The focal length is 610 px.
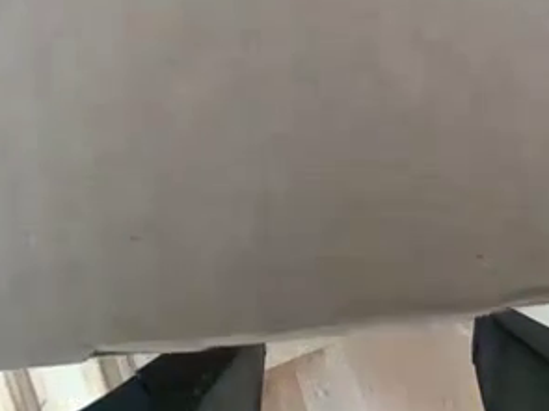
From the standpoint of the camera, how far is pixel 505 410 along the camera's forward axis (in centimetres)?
8.9

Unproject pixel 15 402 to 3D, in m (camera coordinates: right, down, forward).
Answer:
(-0.090, 0.069, 0.216)

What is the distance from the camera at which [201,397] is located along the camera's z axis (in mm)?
68

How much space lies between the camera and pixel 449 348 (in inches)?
6.99

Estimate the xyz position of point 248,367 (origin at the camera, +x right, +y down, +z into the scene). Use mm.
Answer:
(-4, 23, 86)

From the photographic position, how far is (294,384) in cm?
18.7

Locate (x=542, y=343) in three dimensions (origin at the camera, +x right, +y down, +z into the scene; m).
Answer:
(0.037, 0.019, 0.081)

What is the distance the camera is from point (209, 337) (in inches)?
3.15

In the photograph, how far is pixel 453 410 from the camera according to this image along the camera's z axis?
0.17m

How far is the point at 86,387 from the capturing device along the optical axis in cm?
20.7

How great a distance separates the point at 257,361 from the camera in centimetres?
9.3

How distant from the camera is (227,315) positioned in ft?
0.26
